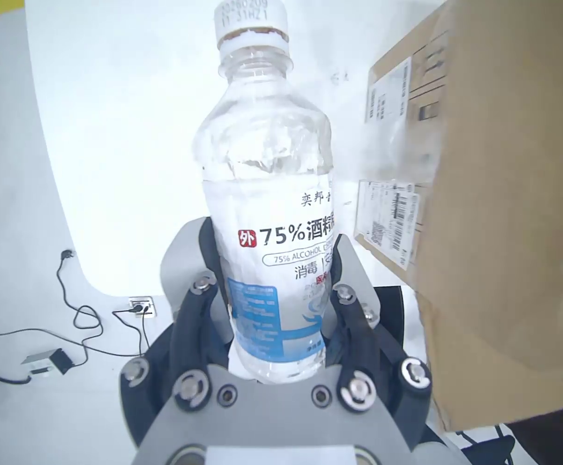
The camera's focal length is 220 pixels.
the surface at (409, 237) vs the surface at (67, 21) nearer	The surface at (409, 237).
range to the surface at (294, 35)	27.2 cm.
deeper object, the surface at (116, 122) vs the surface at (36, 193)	The surface at (36, 193).
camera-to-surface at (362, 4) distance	26.6 cm.
